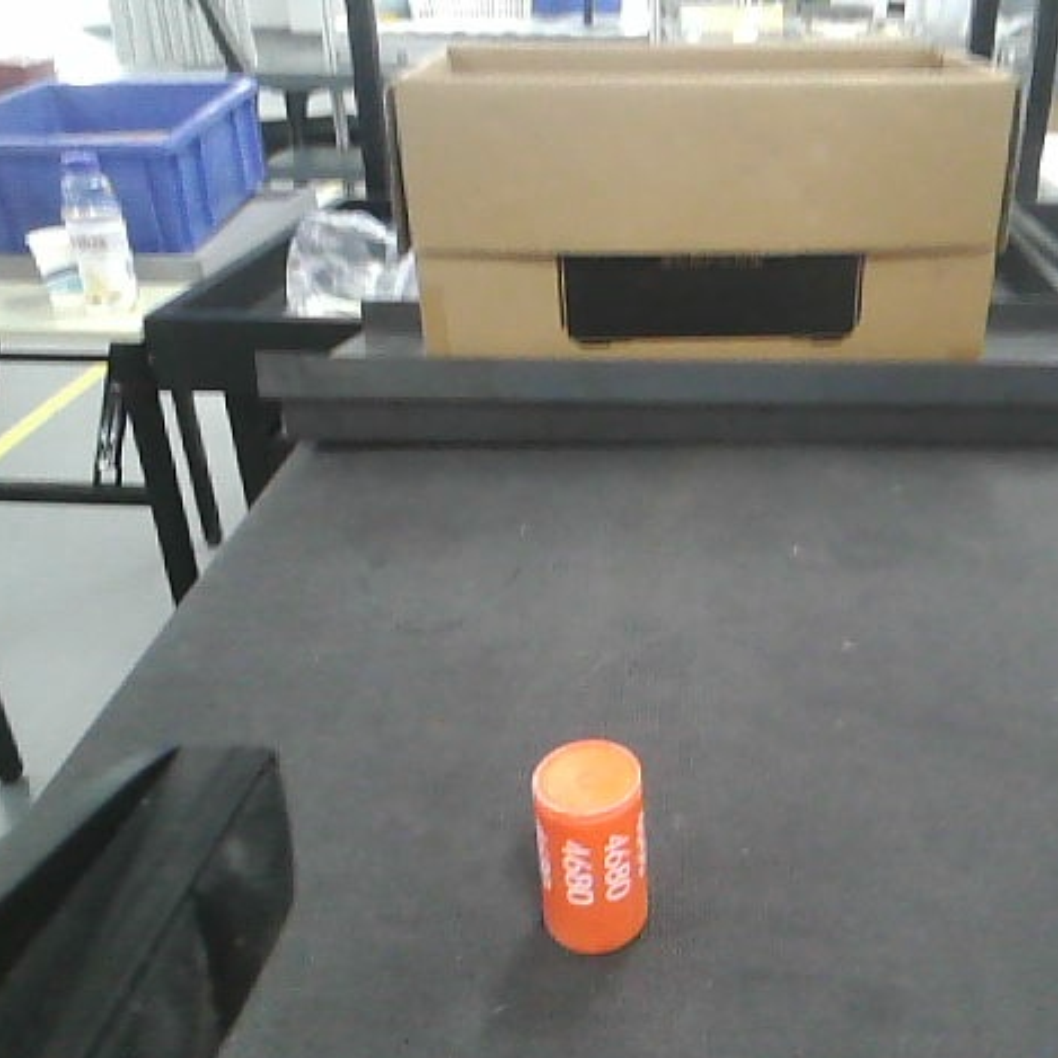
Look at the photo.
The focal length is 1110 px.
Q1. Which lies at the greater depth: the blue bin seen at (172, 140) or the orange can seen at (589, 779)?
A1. The blue bin

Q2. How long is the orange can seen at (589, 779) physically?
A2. About 0.090 meters

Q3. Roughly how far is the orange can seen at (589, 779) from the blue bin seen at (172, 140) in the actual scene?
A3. About 1.246 meters

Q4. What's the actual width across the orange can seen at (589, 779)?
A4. About 0.044 meters

